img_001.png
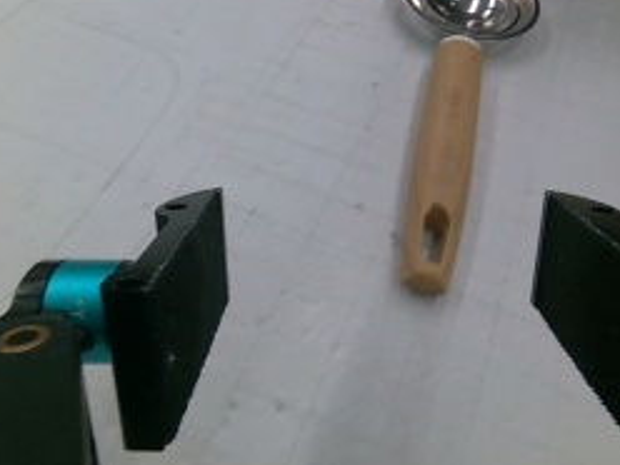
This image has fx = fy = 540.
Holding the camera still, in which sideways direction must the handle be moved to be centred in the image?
left
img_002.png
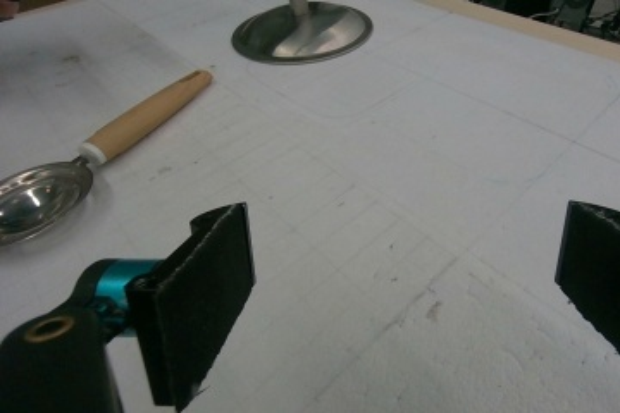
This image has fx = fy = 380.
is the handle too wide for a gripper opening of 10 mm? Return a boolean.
True
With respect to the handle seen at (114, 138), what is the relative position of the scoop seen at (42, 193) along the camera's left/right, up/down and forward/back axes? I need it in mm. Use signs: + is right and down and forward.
-30, +39, -23
